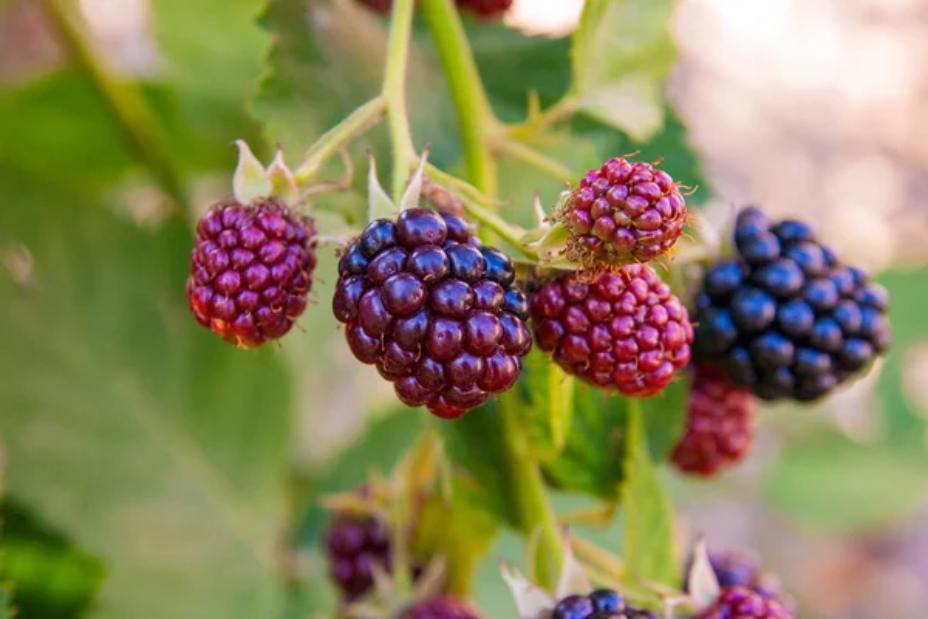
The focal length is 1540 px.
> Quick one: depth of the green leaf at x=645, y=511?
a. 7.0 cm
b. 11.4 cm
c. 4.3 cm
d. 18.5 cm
d. 18.5 cm
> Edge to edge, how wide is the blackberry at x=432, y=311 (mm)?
20 mm.
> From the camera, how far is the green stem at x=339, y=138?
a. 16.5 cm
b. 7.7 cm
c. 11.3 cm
a. 16.5 cm
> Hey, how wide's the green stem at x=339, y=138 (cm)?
0.2 cm.
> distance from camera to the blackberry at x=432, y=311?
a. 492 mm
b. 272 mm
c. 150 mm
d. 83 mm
c. 150 mm
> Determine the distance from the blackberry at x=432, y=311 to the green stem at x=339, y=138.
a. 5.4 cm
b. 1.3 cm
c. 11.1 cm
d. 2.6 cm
d. 2.6 cm
